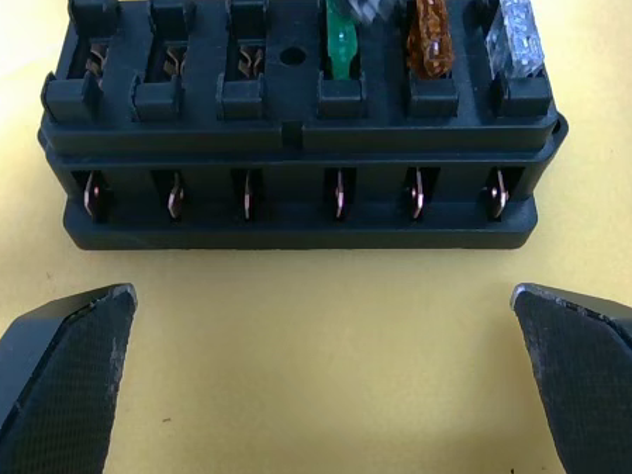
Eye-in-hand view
In this image, the depth of the surface at column 524, row 336 is roughly 10.2 cm.
The green fuse near column 339, row 47 appears at a camera distance of 9.7 cm.
The surface at column 321, row 469 sits 9.5 cm from the camera.
